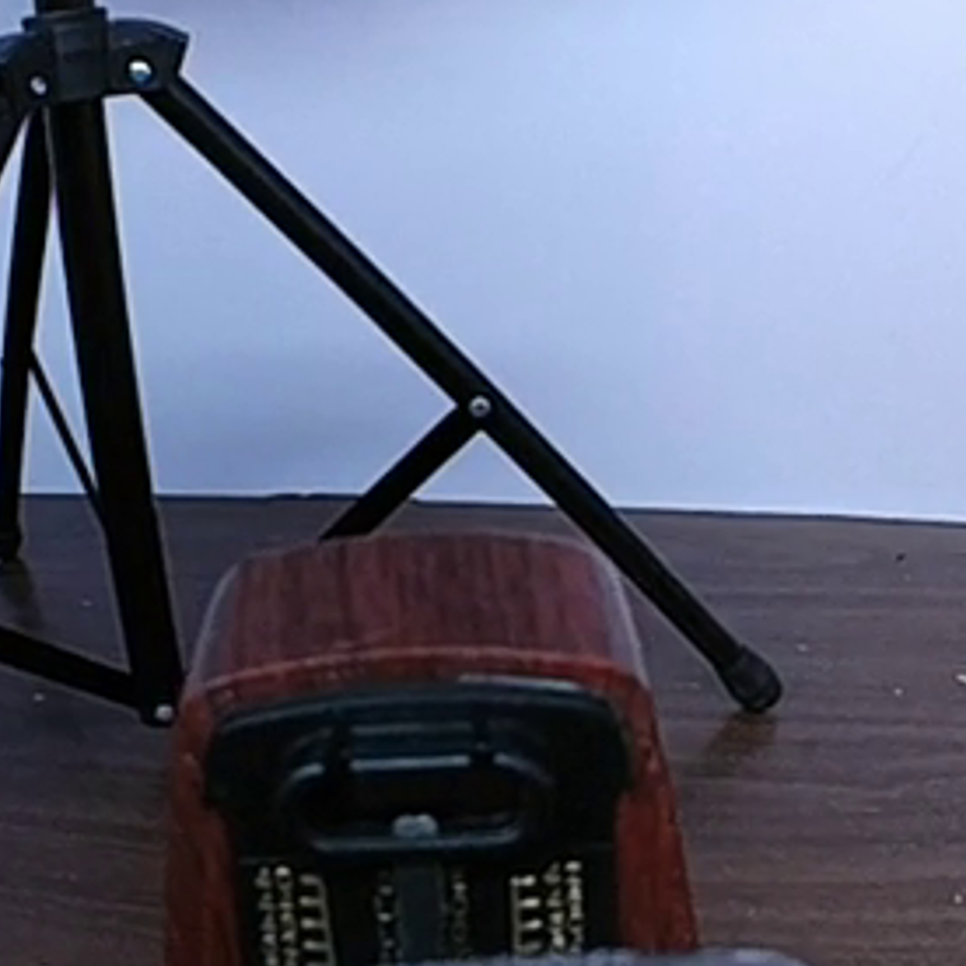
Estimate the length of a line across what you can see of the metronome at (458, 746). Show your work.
Physical size ≈ 3.9 cm
Opposite edges: (170, 773), (658, 728)
Apparent size = √((658 − 170)² + (773 − 728)²) = 490 px
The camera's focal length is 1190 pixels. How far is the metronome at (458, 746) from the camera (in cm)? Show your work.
Depth = focal length × physical size ÷ apparent size = 1190 × 3.9 ÷ 490 = 9.5 cm
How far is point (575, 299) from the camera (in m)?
0.582
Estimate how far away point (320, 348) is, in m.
0.620
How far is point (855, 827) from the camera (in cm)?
37.0
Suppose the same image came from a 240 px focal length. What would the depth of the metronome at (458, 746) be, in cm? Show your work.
Depth = focal length × physical size ÷ apparent size = 240 × 3.9 ÷ 490 = 1.9 cm
